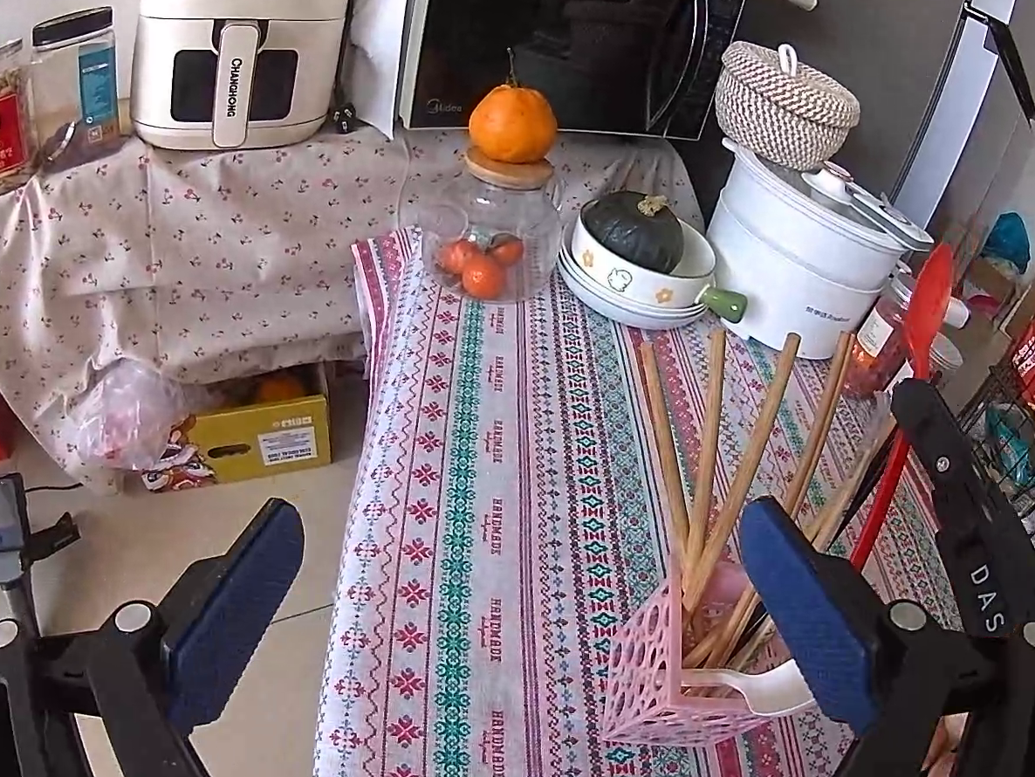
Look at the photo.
Query: If the picture were gradually cropped from its left side, which of the dark squash seen at (x=638, y=227) or the red utensil seen at (x=928, y=302) would survive longer?
Result: The red utensil.
Query: As the camera sees it, on which side, right or left, is the red utensil seen at (x=928, y=302) free to be touched without a sideways swipe also catching the dark squash seen at (x=638, y=227)?
Result: Right.
Query: If the red utensil seen at (x=928, y=302) is ranked as more distant from the camera than the dark squash seen at (x=638, y=227), is that ranking wrong or correct?
Result: Wrong.
